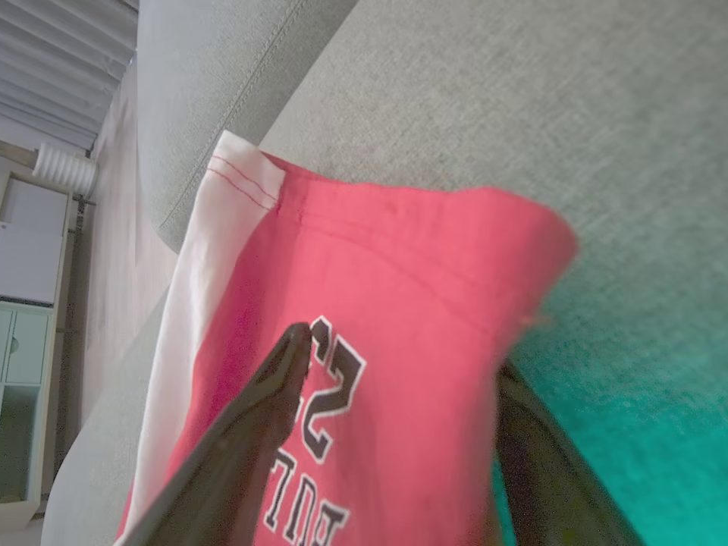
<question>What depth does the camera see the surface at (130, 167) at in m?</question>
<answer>2.16</answer>
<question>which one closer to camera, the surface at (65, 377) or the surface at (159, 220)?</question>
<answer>surface at (159, 220)</answer>
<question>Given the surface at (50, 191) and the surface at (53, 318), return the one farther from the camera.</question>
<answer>surface at (50, 191)</answer>
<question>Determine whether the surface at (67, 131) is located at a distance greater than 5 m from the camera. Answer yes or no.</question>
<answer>No.</answer>
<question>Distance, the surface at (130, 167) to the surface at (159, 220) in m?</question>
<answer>2.07</answer>
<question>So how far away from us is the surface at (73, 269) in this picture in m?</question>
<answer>2.75</answer>
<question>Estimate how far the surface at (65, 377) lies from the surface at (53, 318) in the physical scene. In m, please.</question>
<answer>0.46</answer>
